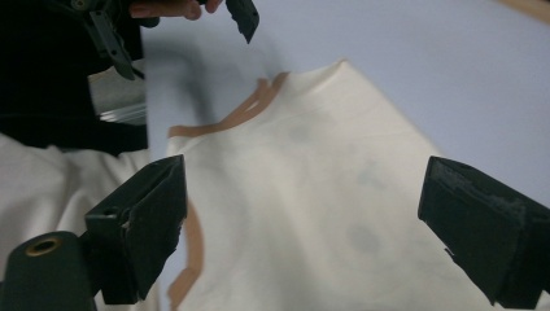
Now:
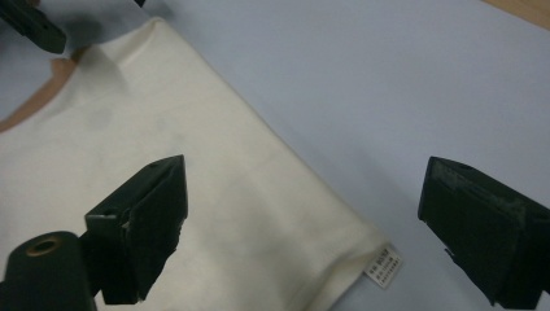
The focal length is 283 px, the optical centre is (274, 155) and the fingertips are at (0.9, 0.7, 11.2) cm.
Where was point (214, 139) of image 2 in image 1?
[403, 170]
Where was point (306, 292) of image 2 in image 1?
out of view
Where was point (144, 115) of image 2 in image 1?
[339, 138]
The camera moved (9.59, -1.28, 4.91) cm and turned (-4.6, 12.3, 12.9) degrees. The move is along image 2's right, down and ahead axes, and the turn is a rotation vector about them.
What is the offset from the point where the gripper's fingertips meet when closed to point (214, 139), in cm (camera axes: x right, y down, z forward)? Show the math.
Match in image 1: (403, 170)
Lens distortion: small
Without the rotation = (403, 170) rotated by (4.6, -12.3, -12.9) degrees = (333, 126)
Parallax in x = 333 - 214 = 119 px
Pixels from centre = 333 - 274 = 59 px
Depth = (focal length × move right - pixels from centre × move ahead) / parallax = (283 × 9.59 - 59 × 4.91) / 119 = (2713.97 - 289.69) / 119 = 2424.28 / 119 = 20.4 cm
Right of the camera = (x - centre x) × depth / focal length = (214 - 274) × 20.4 / 283 = -4.3 cm
Down from the camera = (y - centre y) × depth / focal length = (139 - 155) × 20.4 / 283 = -1.2 cm
From the fingertips = (right, down, depth) - fingertips = (-4.3, -1.2, 20.4) - (0.9, 0.7, 11.2) = (-5.2, -1.9, 9.2) cm
Would the fingertips close on that exact spot? no
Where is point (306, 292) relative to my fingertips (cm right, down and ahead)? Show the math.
Match in image 1: out of view, so can't triangulate
Estimated depth ≈ 14.3 cm
Right of the camera = (x - centre x) × depth / focal length = (306 - 274) × 14.3 / 283 = 1.6 cm
Down from the camera = (y - centre y) × depth / focal length = (292 - 155) × 14.3 / 283 = 6.9 cm
From the fingertips = (right, down, depth) - fingertips = (1.6, 6.9, 14.3) - (0.9, 0.7, 11.2) = (0.7, 6.2, 3.1) cm
Would the fingertips close on that exact spot? no
